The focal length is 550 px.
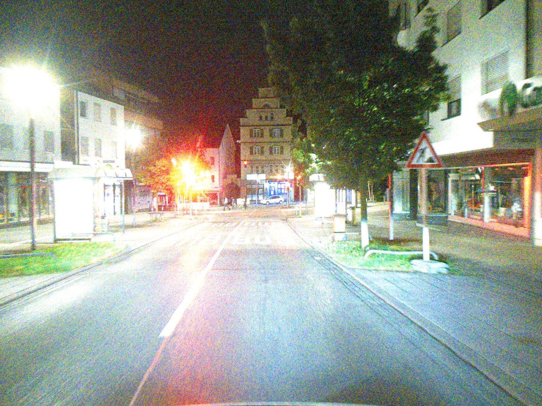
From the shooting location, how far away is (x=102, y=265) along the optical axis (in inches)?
558

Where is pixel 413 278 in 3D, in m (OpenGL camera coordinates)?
(2.62, -1.33, -10.12)

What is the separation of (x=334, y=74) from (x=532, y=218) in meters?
6.92

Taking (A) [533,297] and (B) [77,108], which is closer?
(A) [533,297]

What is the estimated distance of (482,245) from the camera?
15.5 m

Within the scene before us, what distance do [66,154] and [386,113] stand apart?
28422 mm

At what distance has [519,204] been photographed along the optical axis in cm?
1728

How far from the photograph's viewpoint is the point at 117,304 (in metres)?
8.40

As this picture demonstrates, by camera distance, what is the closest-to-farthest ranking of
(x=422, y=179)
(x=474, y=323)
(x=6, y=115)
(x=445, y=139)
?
(x=474, y=323) → (x=445, y=139) → (x=422, y=179) → (x=6, y=115)

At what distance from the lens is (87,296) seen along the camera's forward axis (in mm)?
9168

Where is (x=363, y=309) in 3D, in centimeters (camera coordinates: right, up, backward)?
(131, -143, -778)

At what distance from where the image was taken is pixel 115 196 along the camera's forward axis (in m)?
54.2

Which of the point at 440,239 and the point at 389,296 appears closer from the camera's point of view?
the point at 389,296

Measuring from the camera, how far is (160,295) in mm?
9035

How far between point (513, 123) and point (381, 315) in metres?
8.25

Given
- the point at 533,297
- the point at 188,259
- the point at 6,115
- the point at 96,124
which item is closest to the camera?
the point at 533,297

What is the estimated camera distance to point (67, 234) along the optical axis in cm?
1992

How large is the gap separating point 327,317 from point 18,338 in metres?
3.86

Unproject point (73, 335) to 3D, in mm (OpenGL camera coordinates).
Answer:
(-2353, -1510, -6483)

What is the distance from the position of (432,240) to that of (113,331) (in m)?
13.8

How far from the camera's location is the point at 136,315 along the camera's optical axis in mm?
7604

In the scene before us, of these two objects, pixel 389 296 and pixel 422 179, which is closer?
pixel 389 296

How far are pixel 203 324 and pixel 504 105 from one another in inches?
395
